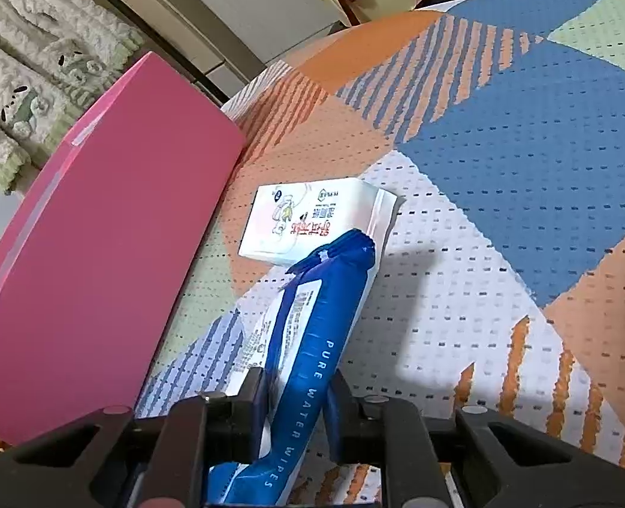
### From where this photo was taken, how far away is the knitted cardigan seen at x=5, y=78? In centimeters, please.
83.7 centimeters from the camera.

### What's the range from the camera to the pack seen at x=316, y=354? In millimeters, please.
The camera is 125 millimeters from the pack seen at x=316, y=354.

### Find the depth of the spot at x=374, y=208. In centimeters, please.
20.0 centimeters from the camera.

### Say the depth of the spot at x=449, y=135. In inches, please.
The spot at x=449, y=135 sits about 8.6 inches away.

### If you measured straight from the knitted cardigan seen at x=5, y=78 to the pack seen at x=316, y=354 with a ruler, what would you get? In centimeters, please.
I'd say 112.8 centimeters.

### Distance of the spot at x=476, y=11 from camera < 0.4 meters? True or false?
true

